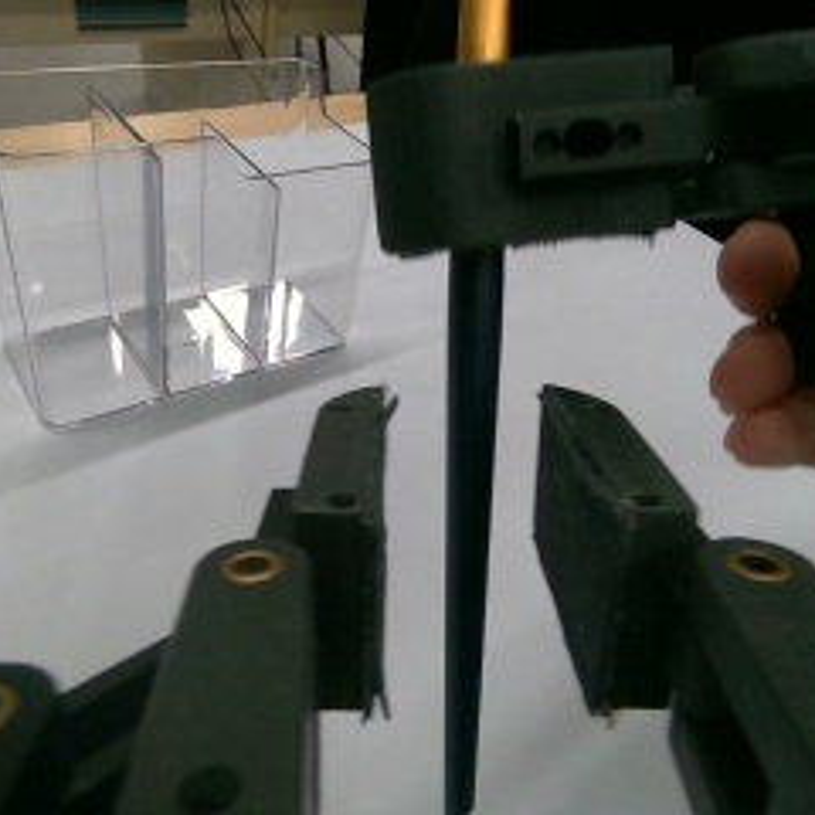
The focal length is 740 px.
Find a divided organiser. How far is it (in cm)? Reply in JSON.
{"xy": [168, 181], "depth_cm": 22.0}
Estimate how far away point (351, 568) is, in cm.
7.7
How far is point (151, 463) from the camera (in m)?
0.255
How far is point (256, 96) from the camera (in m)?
0.284
